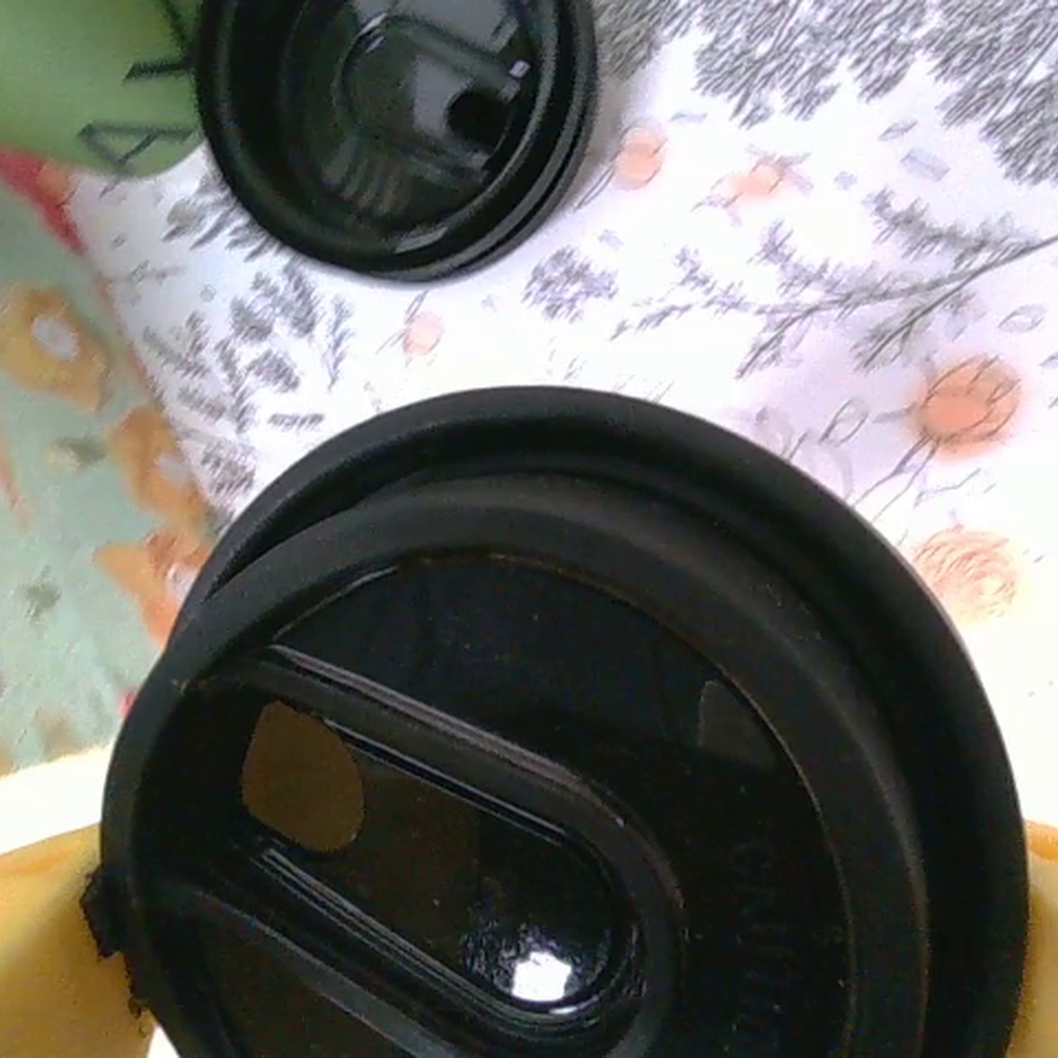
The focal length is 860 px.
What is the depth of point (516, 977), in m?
0.077
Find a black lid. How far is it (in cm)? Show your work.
Position in the image: (400, 137)
Edge pixels: (210, 141), (585, 141)
Apparent size = 585 - 210 = 375 px
True size ~ 8.6 cm
Depth = focal length * true size / apparent size = 860 * 8.6 / 375 = 19.7 cm
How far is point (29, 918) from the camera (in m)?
0.070
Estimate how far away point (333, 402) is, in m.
0.232
